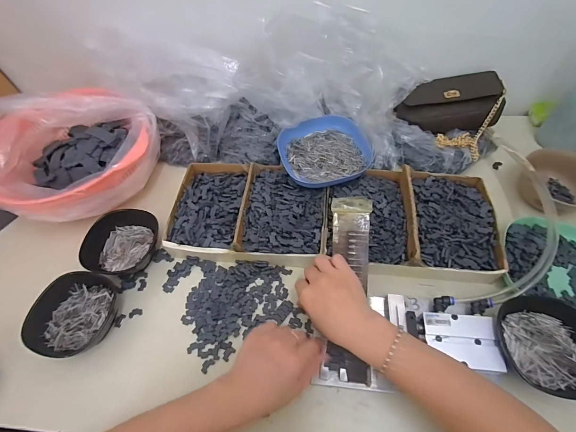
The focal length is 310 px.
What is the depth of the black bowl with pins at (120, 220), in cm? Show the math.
Edge pixels: (81, 242), (157, 242)
Physical span: about 11.9 cm
Span in the image = 157 - 81 = 76 px
Distance = focal length * physical span / span in the image = 310 * 11.9 / 76 = 48.5 cm
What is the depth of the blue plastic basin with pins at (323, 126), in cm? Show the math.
Edge pixels: (282, 165), (367, 139)
Physical span: about 15.1 cm
Span in the image = sqrt((367 - 282)^2 + (165 - 139)^2) = 89 px
Distance = focal length * physical span / span in the image = 310 * 15.1 / 89 = 52.6 cm
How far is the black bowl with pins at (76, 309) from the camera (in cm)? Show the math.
Edge pixels: (26, 315), (116, 315)
Physical span: about 12.4 cm
Span in the image = 116 - 26 = 90 px
Distance = focal length * physical span / span in the image = 310 * 12.4 / 90 = 42.7 cm
